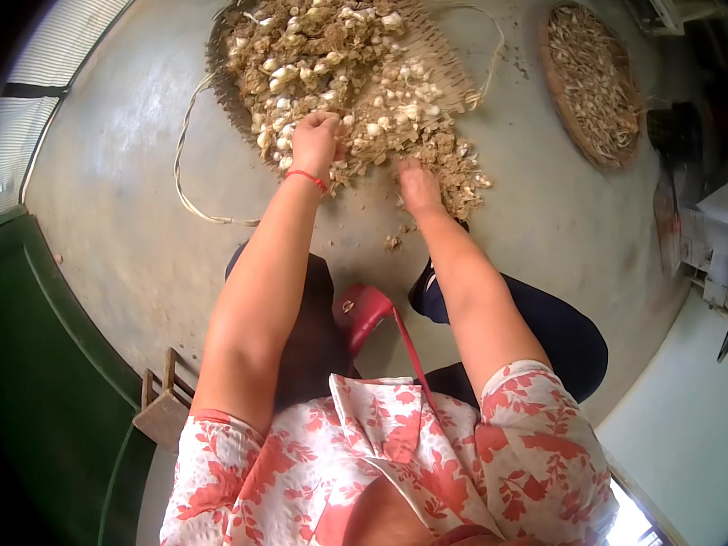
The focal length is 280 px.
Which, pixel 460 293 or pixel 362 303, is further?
pixel 362 303

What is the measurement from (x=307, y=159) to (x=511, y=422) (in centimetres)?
33.6

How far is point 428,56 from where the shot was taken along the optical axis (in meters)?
0.42

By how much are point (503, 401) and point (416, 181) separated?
0.39m

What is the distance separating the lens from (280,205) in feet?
0.94

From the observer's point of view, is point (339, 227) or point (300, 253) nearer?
point (300, 253)

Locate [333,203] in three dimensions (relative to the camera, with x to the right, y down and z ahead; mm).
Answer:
(-63, -141, 556)

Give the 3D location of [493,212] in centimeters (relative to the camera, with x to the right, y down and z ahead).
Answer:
(31.5, -14.8, 62.3)

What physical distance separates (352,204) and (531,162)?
47.7cm

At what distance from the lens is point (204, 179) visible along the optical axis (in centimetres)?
48.6

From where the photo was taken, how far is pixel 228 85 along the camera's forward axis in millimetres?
377

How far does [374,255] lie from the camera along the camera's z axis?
0.61 metres

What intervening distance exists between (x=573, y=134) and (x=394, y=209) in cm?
51.9

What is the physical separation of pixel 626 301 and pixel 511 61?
1.10 m

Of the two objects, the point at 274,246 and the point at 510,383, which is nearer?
the point at 510,383

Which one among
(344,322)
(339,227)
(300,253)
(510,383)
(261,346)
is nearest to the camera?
(510,383)

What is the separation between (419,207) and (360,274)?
21.7 centimetres

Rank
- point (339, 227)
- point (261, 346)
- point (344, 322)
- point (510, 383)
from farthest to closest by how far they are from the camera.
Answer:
1. point (339, 227)
2. point (344, 322)
3. point (261, 346)
4. point (510, 383)

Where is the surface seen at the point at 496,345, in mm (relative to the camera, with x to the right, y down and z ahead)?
(125, 70, 240)

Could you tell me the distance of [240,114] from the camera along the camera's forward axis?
1.285 feet

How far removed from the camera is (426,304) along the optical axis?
569 millimetres

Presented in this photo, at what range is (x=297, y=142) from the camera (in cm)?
31.9

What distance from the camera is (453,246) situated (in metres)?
0.36
